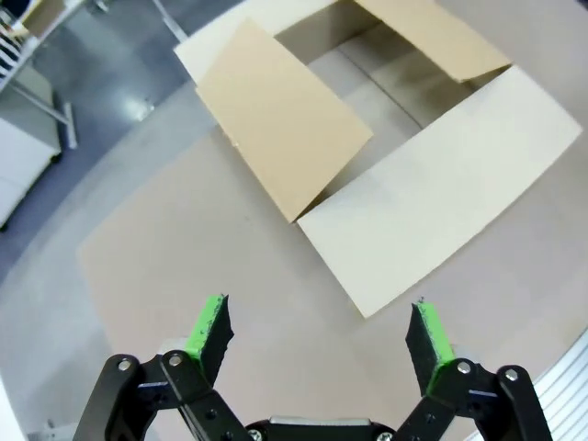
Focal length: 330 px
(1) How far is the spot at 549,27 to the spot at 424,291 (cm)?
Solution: 58.5
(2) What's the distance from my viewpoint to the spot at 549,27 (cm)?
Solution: 43.0
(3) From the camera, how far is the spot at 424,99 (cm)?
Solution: 44.9
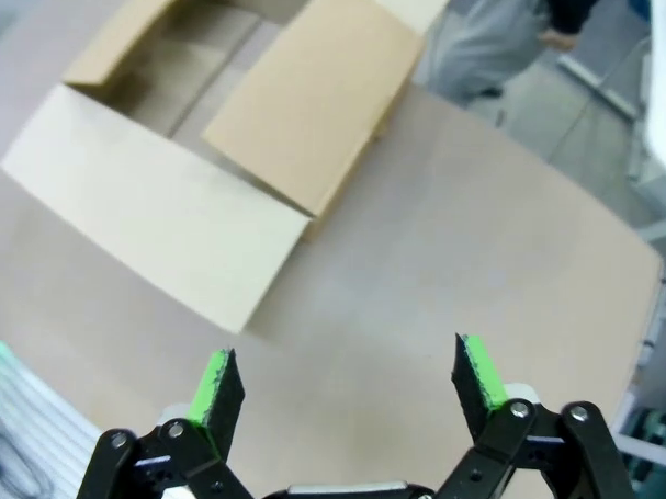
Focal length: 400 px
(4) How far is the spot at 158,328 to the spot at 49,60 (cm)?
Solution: 48.1
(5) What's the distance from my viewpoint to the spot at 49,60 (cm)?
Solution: 48.2
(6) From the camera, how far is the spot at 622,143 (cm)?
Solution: 145.8
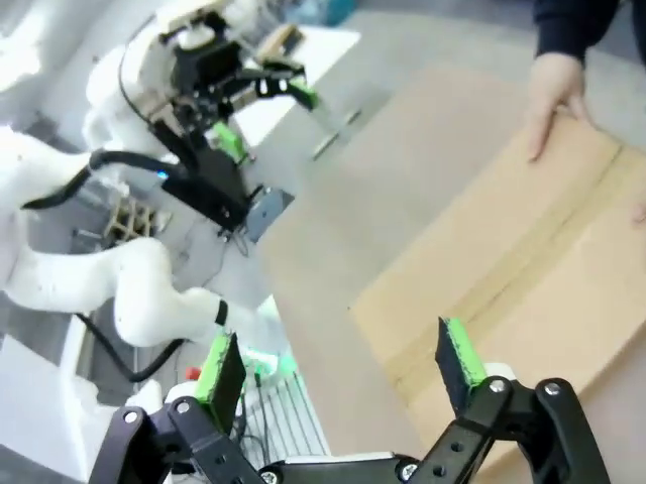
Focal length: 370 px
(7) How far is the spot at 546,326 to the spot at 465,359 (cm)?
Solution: 21.9
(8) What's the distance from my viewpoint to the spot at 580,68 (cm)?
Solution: 32.3
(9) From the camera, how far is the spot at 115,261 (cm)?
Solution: 66.2
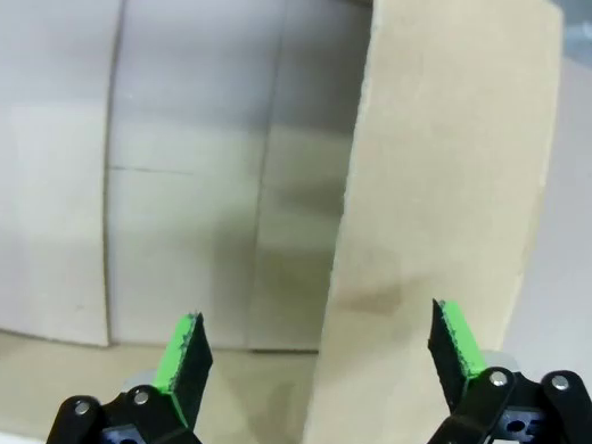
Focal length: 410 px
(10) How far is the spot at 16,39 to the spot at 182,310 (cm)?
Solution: 21.4
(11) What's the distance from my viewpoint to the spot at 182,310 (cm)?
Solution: 27.0
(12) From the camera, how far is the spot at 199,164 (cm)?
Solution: 24.8
